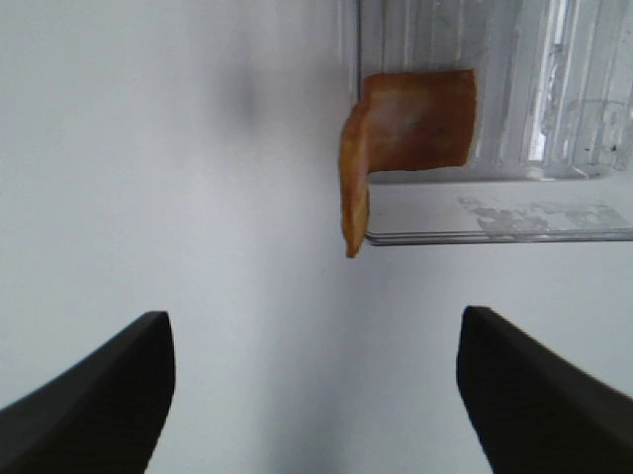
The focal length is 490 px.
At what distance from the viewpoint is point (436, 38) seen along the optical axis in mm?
207

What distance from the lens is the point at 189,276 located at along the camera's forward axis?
0.247 m

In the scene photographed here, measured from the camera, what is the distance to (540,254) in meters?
0.248

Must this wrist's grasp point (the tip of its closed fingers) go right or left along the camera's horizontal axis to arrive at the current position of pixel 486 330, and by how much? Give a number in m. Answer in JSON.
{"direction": "right", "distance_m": 0.037}

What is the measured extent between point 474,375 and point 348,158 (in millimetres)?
63

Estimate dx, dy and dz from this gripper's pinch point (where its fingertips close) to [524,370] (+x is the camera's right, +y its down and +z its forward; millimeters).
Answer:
(38, -4, -32)

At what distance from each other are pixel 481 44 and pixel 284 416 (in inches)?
8.72

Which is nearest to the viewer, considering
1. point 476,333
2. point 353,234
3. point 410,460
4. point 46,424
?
point 46,424

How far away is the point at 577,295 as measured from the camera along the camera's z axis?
258 mm

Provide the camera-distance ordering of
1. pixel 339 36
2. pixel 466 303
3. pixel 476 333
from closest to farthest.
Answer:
pixel 476 333 < pixel 339 36 < pixel 466 303

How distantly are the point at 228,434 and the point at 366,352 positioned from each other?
9.7 cm

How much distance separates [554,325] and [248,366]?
16.7 centimetres

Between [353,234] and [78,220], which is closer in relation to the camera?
[353,234]

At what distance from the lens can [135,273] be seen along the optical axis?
24.5cm

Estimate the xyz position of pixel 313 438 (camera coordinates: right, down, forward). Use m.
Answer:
(-0.001, 0.133, 0.291)

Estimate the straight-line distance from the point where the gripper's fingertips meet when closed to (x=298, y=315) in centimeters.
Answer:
13.9

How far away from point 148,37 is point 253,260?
0.111 metres

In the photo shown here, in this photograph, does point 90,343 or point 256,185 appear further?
point 90,343

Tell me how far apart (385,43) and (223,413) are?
0.217 meters

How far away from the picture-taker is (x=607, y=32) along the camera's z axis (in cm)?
20.8

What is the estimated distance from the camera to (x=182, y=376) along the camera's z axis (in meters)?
0.271

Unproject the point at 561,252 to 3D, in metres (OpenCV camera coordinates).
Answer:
(0.124, 0.019, 0.248)

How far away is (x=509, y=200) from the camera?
0.711 ft

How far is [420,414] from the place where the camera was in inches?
11.27

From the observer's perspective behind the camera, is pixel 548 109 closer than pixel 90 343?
Yes

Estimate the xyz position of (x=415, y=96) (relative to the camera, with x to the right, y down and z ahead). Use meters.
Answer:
(0.044, -0.051, 0.211)

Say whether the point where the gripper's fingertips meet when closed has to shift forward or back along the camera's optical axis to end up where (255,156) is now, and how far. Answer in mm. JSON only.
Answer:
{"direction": "forward", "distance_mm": 103}
